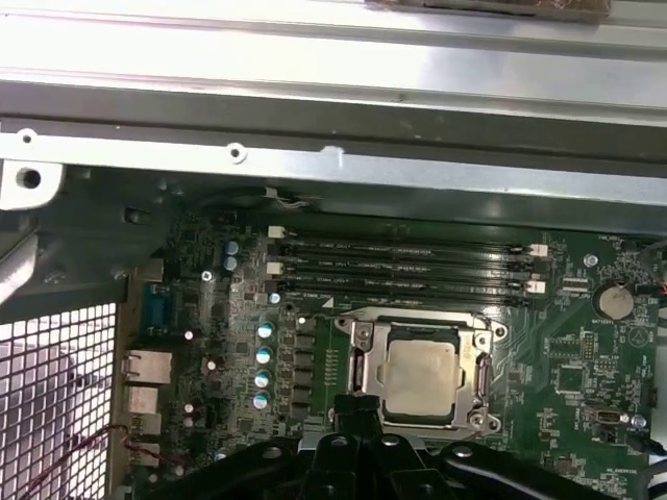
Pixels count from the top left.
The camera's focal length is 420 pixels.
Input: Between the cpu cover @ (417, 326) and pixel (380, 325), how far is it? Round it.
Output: 2 cm.
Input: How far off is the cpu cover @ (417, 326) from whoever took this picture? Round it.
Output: 24 cm.
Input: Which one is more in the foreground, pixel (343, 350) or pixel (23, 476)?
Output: Pixel (23, 476).
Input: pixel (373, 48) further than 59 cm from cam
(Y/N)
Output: N.
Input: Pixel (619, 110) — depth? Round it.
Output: 27 cm.
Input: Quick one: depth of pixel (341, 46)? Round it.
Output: 27 cm.
